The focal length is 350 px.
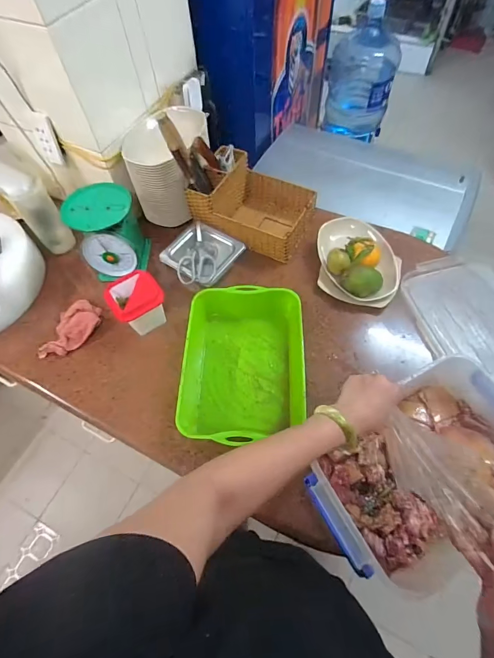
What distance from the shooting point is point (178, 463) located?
2.322 feet

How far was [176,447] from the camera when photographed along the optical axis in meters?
0.725

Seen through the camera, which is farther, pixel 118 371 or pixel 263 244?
pixel 263 244

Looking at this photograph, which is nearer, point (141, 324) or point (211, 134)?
point (141, 324)

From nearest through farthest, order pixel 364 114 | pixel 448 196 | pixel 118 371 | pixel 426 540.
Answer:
pixel 426 540
pixel 118 371
pixel 448 196
pixel 364 114

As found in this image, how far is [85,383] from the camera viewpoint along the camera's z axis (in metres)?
0.808

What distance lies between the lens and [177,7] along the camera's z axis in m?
0.895

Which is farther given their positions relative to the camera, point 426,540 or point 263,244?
point 263,244

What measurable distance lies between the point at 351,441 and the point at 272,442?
0.349ft

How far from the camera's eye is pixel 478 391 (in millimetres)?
655

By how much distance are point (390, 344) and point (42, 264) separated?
937mm

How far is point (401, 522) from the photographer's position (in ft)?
1.943

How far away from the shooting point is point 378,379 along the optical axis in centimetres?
52.5

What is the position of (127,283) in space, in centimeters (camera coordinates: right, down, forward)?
(-27.4, -10.5, 80.7)

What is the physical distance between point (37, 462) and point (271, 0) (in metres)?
1.922

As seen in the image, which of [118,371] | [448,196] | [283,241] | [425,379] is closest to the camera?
[425,379]

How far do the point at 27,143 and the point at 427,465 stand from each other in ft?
3.790

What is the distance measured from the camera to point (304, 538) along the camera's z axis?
64.3 cm

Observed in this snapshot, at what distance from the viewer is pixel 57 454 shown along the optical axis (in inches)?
60.97

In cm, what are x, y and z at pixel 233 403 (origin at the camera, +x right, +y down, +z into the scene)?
(-3.0, 16.2, 76.3)

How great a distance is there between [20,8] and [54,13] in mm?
56

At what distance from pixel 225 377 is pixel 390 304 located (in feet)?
1.443

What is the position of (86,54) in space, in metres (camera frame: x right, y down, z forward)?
(-0.335, -0.575, 0.734)
